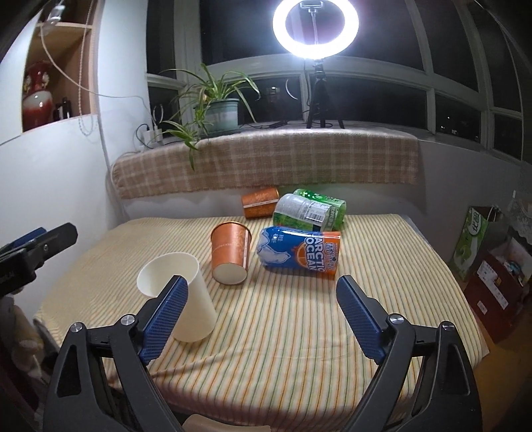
Prompt: To get the striped cloth seen at (361, 155) onto the white cup seen at (196, 321), is the required image direction down or up?
Response: down

Prompt: Is the striped cloth seen at (361, 155) wider than 7 cm across?
Response: yes

Prompt: Thinking about the green bottle seen at (340, 207), would the white cup seen at (196, 321) need to go farther away from the camera or closer to the camera to end up in the same spot?
Response: farther

